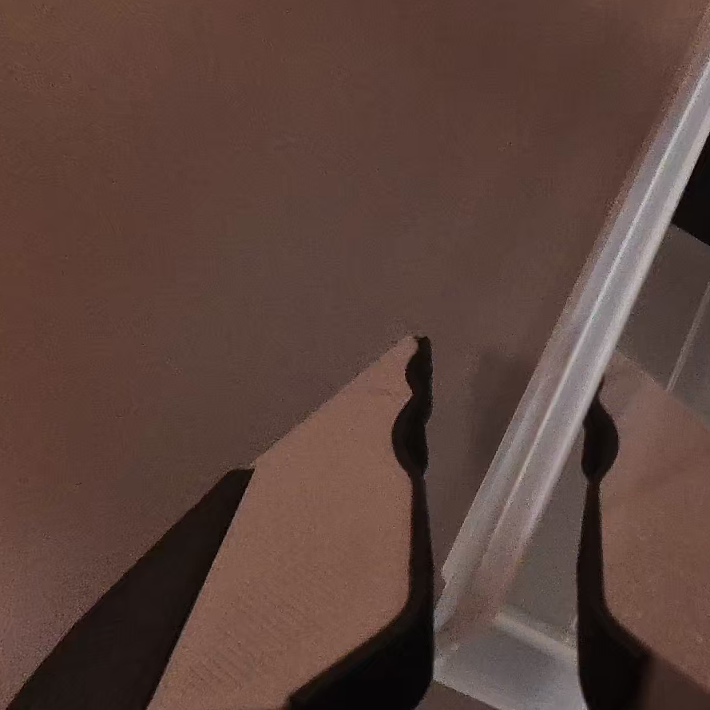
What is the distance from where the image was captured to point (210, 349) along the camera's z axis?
18.6 centimetres

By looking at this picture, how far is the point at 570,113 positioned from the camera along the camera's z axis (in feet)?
0.69

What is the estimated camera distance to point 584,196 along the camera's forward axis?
0.666ft

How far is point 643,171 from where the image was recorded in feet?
0.36

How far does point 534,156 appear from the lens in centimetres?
20.6

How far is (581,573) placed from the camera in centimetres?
7.5

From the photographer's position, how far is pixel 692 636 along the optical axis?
0.06 meters

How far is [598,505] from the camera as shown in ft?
0.27
